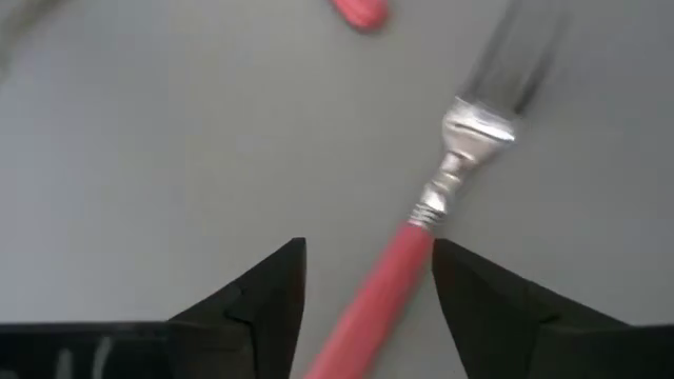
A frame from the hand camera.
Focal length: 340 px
Prompt: How far do I need to slide sideways to line up with the pink-handled fork at column 422, row 262?
Response: right by 0.8 inches

Prompt: In the camera on the hand, the pink-handled fork at column 422, row 262 is how much up or down from the gripper center line?
Response: down by 0.6 inches

Prompt: Estimate how far from the lens the pink-handled fork at column 422, row 262 is.
Response: about 5.1 inches

